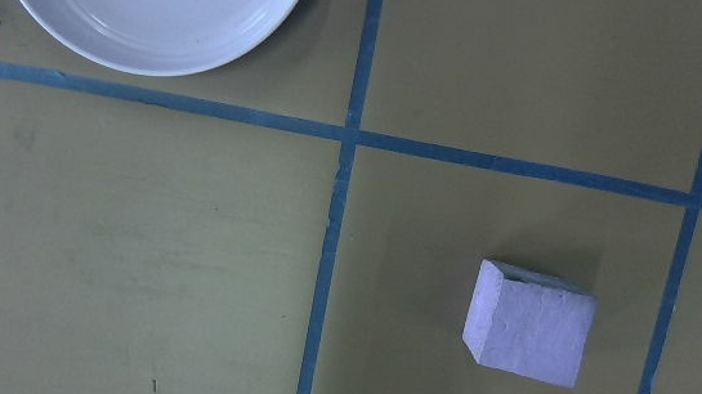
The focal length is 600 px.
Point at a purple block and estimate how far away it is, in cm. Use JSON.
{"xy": [530, 319], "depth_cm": 35.5}
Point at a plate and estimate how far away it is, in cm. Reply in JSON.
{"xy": [143, 8], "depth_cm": 37.4}
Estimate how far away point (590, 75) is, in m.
0.393
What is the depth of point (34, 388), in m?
0.411
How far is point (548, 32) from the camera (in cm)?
38.8
